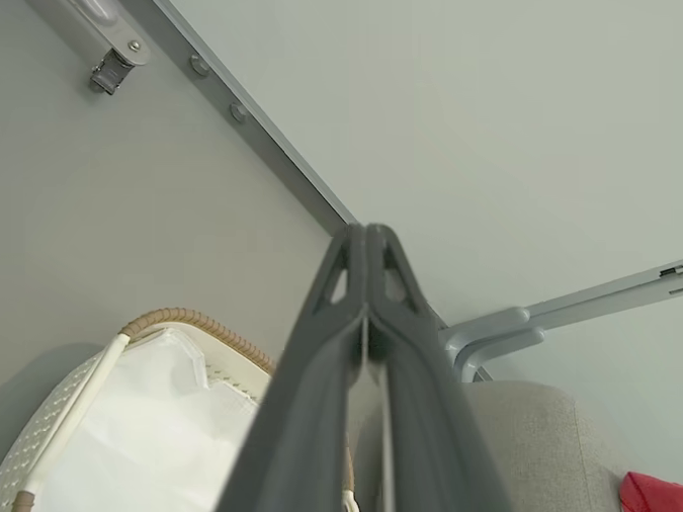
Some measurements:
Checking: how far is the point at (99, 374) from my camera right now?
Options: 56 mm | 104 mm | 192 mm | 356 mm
356 mm
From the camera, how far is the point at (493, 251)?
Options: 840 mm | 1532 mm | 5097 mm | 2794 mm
840 mm
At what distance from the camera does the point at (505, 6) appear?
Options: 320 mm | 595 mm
595 mm
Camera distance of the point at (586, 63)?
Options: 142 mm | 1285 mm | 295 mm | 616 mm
616 mm
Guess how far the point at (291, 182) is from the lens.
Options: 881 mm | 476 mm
881 mm
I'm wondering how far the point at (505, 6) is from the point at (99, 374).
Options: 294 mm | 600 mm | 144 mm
600 mm
